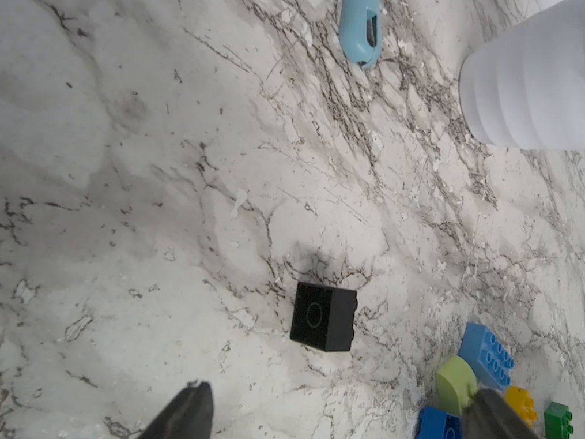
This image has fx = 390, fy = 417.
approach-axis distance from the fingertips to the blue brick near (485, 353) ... 0.183 m
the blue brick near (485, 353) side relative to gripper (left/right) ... right
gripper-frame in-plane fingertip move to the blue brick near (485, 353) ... 0.135 m right, then 0.195 m down
